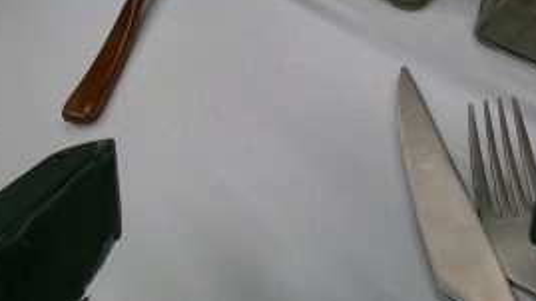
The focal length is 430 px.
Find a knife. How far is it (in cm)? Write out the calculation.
Position in the image: (469, 276)
Endpoints: (422, 236), (475, 211)
Size in pixels = √((475 - 422)² + (236 - 211)²) = 59 px
Physical size ≈ 2.0 cm
Depth = focal length · physical size / size in pixels = 430 · 2.0 / 59 = 14.6 cm
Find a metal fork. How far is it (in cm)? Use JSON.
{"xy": [505, 202], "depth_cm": 14.9}
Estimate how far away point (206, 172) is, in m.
0.174
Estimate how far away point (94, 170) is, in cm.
7.4
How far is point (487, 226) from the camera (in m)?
0.144
